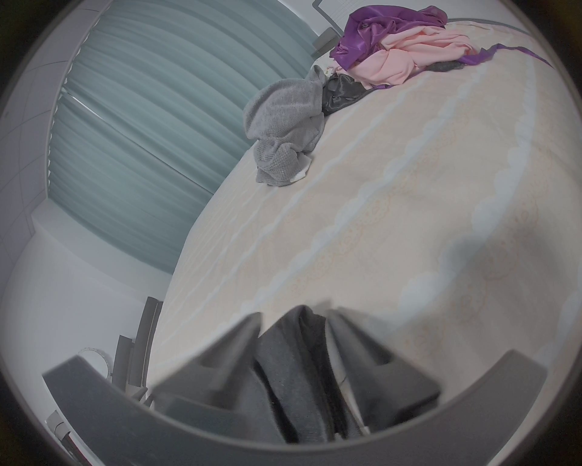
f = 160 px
Could you estimate how far pixel (330, 93) is from the camera? Report lengths in centimeters.
Answer:
Maybe 24 centimetres.
I'm trying to figure out how much farther back pixel (339, 122) is than pixel (352, 181). Any idea? Report lengths in centimeters.
Answer:
About 8 centimetres further away.
How far away from the viewer does pixel (374, 262) sit? Report lengths in centimeters.
Answer:
Depth: 9 centimetres.
What's the distance from my viewpoint to pixel (159, 148)? Report lengths in centimeters.
Answer:
Somewhere near 105 centimetres.
Which is the more faraway one, pixel (245, 233) or pixel (361, 301)?
Answer:
Pixel (245, 233), I'd say.
